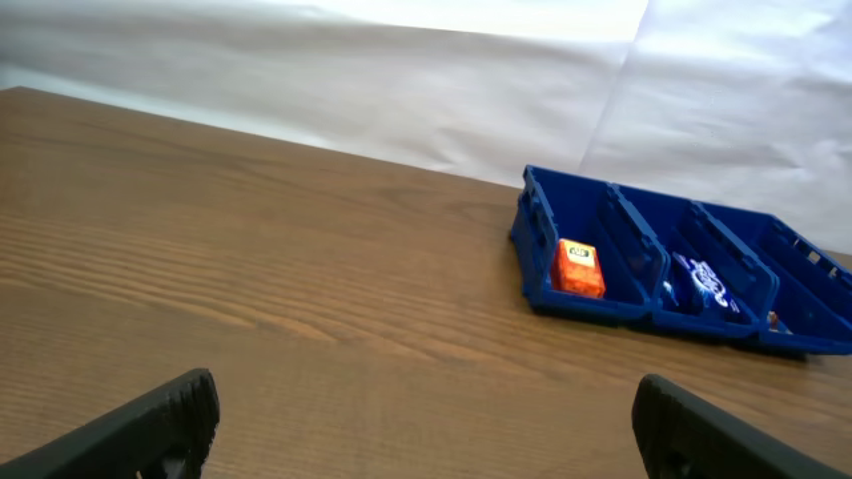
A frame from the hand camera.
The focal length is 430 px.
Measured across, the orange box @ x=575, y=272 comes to 43 mm.
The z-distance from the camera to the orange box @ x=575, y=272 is 378 mm.
